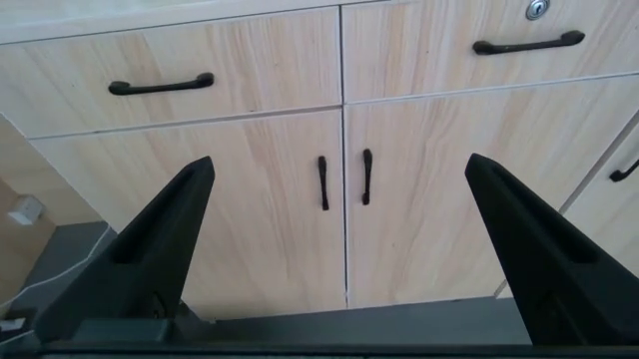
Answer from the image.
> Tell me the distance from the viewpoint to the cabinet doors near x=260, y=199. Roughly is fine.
about 58 cm
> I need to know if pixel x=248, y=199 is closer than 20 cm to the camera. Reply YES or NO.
NO
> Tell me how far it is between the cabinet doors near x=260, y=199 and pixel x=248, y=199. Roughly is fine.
about 2 cm
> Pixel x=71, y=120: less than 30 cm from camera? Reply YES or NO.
NO
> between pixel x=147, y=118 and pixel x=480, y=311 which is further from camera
pixel x=480, y=311
